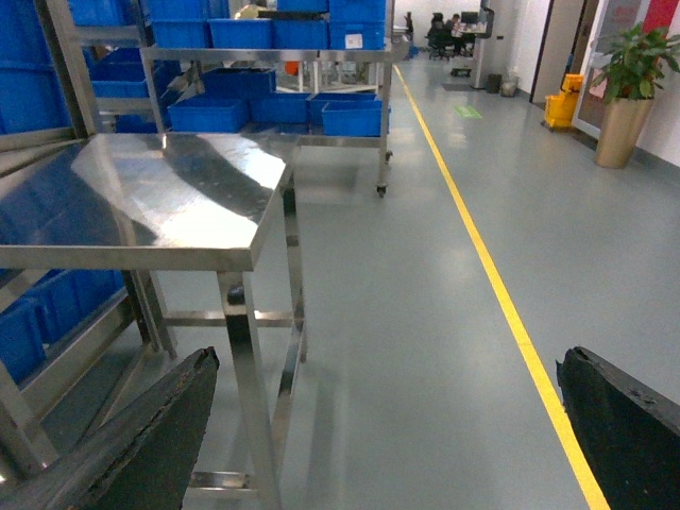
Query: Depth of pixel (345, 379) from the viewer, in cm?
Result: approx. 143.5 cm
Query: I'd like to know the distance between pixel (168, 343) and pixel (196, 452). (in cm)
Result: approx. 151.5 cm
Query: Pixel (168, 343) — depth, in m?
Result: approx. 1.469 m
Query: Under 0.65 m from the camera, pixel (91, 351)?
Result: no
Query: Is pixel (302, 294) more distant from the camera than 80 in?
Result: no
